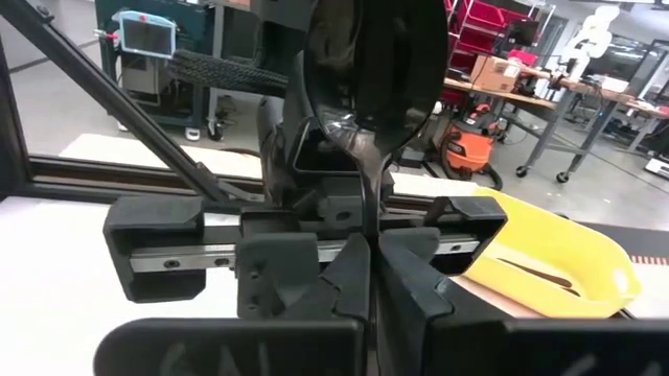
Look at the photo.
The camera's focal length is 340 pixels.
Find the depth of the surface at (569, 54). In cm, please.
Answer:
285.1 cm.
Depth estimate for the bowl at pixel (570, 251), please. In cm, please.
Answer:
48.2 cm.
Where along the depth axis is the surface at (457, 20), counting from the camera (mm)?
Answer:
4103 mm.
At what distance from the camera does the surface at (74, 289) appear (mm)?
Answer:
290 mm.
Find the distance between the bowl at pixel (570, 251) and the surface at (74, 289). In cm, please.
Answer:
59.5 cm.
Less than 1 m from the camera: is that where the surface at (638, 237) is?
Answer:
No.
